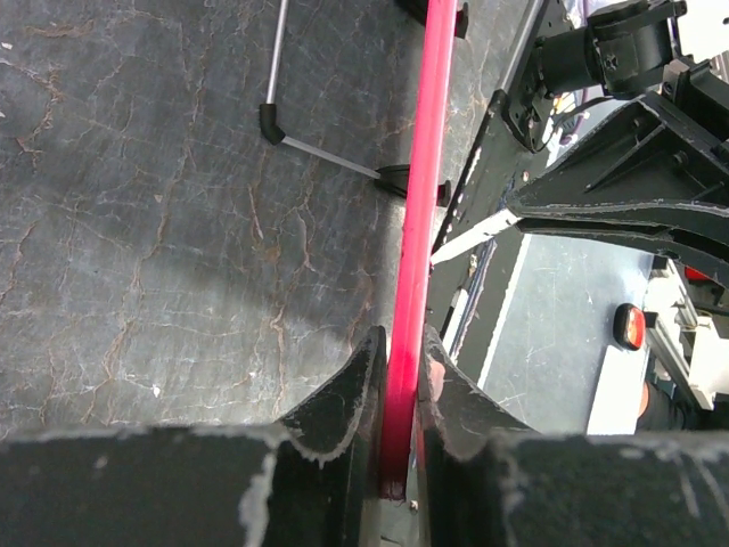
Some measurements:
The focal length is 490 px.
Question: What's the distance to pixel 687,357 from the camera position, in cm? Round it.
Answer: It's 95 centimetres away.

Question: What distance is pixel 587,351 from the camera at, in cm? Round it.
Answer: Around 65 centimetres.

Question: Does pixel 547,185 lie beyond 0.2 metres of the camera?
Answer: yes

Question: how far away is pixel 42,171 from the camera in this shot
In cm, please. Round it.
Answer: Somewhere near 24 centimetres.

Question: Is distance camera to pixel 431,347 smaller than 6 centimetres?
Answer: no

